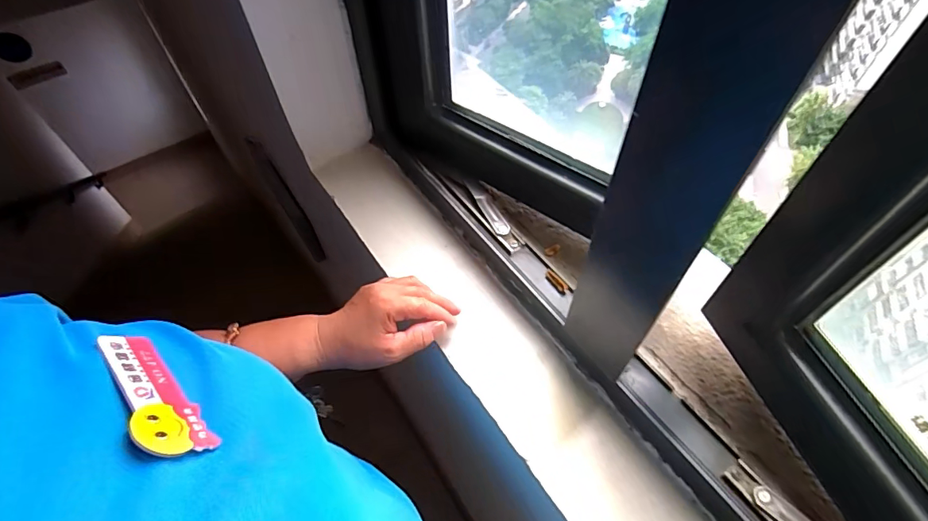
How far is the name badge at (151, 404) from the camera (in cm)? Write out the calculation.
Endpoints: (104, 335), (182, 455)
True size ≈ 6.5 cm
Size in pixels = √((182 − 104)² + (455 − 335)²) = 143 px
Focal length ≈ 470 px
Depth = focal length × true size / size in pixels = 470 × 6.5 / 143 = 21.4 cm
